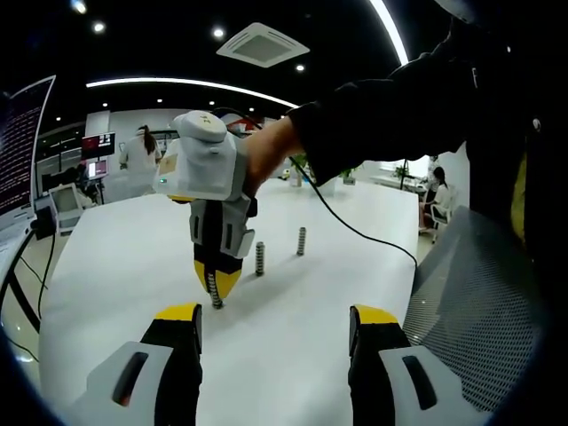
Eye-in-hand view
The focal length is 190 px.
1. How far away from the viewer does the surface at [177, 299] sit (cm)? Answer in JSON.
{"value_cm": 22.8}
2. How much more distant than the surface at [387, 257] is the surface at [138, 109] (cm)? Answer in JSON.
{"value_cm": 317.4}
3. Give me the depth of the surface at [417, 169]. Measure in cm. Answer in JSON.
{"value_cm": 282.0}
